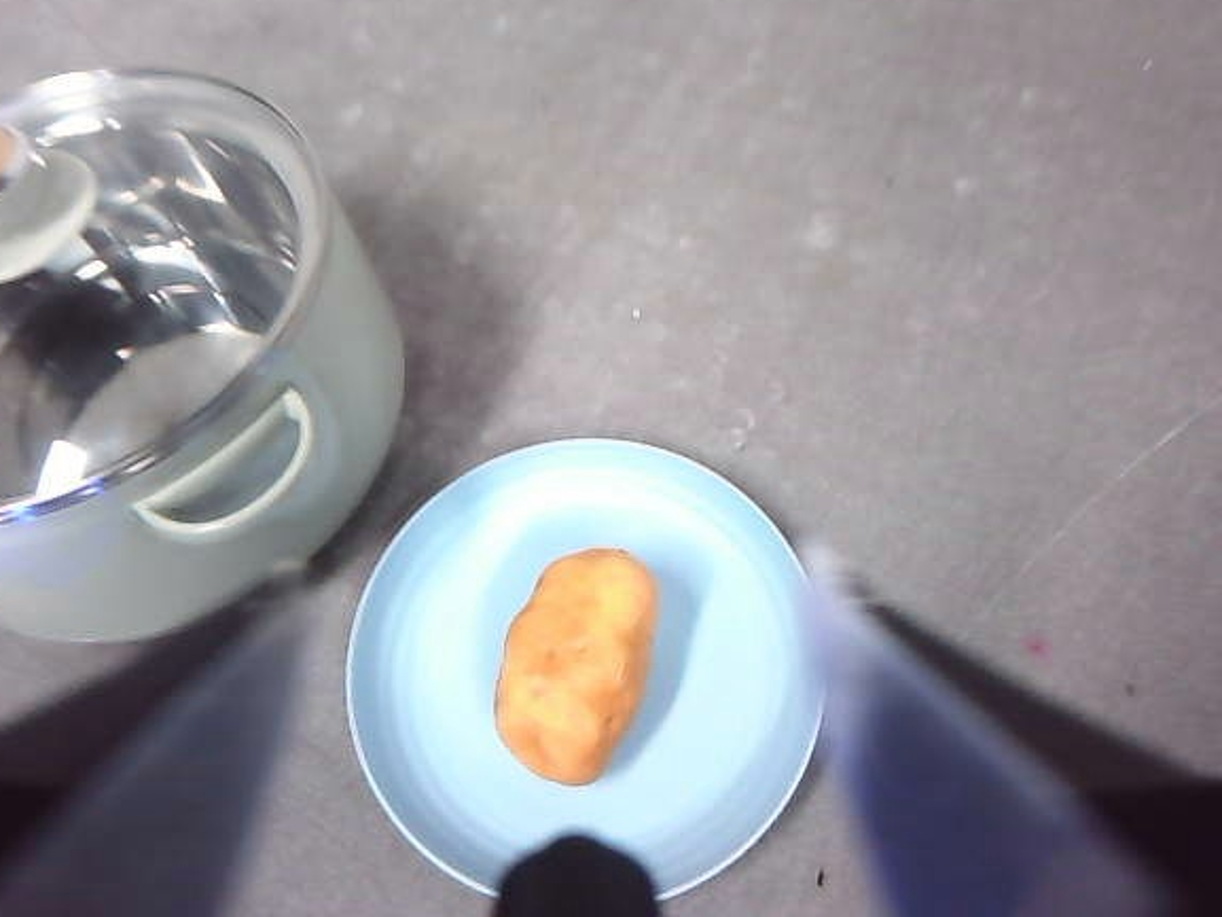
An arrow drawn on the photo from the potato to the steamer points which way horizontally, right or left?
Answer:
left
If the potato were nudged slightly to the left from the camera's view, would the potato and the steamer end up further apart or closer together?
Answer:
closer together
